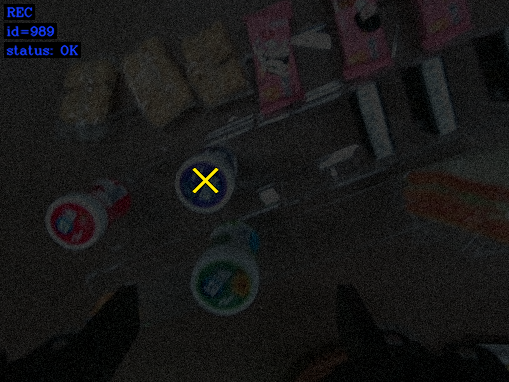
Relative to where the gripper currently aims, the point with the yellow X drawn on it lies 4 centimetres to the left and 3 centimetres up.
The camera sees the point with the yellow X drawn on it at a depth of 31 centimetres.
